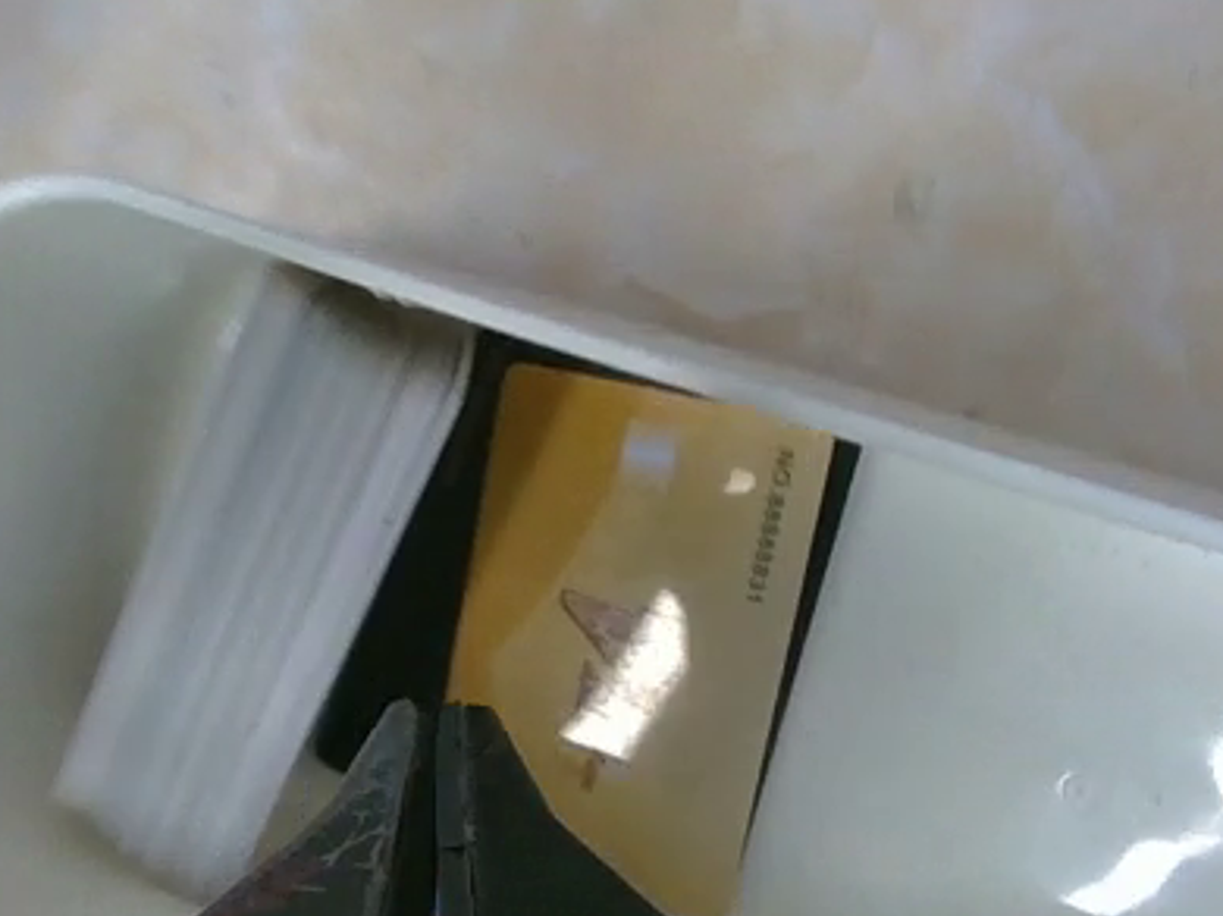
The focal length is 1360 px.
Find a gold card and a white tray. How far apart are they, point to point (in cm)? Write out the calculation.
Gold card: pixel (650, 490), depth ≈ 21.8 cm
White tray: pixel (1205, 735), depth ≈ 20.4 cm
Difference in the image plane ≈ 9.1 cm
Depth difference = 21.8 - 20.4 = 1.4 cm
Total distance = √(difference in the image plane² + depth difference²) = √(9.1² + 1.4²) = 9.2 cm
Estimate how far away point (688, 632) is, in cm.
22.0
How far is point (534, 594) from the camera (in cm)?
22.6
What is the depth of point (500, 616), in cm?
22.9
